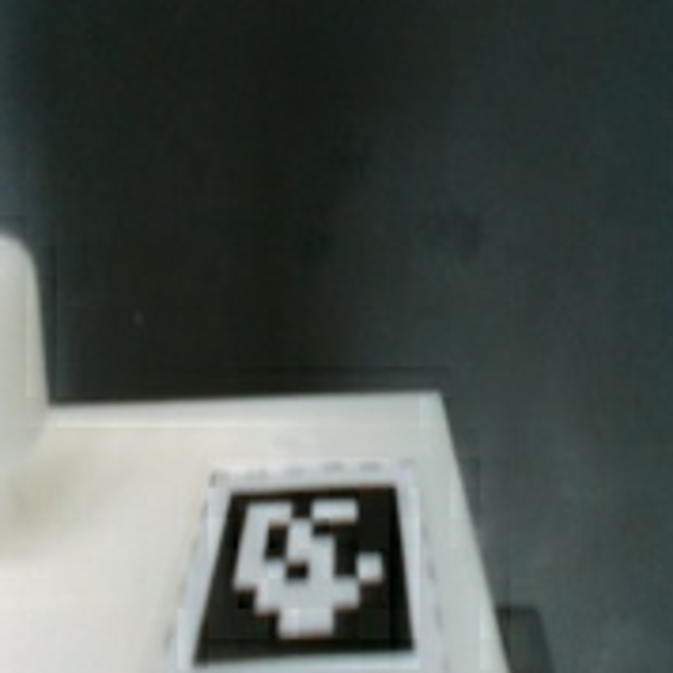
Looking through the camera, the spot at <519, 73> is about 128 mm away.
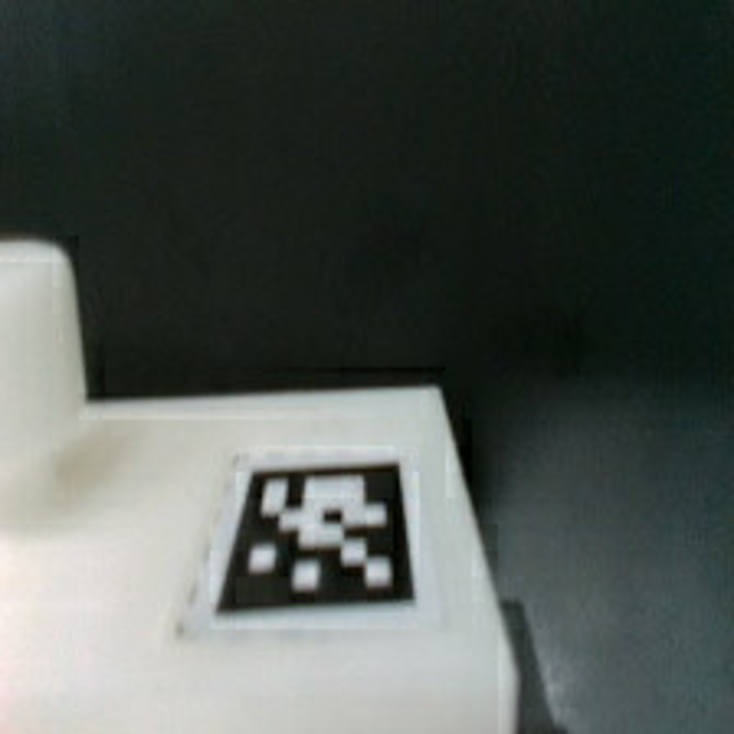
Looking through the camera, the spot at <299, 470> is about 70 mm away.
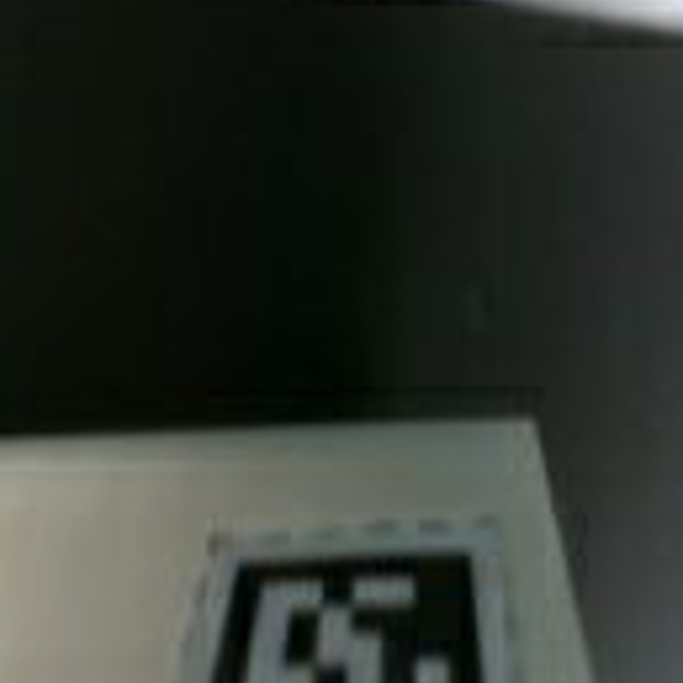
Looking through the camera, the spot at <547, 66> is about 100 mm away.
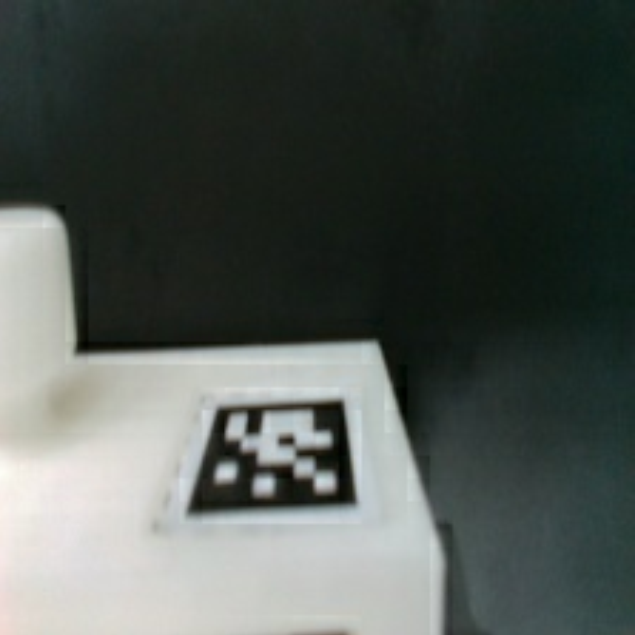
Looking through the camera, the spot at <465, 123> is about 84 mm away.
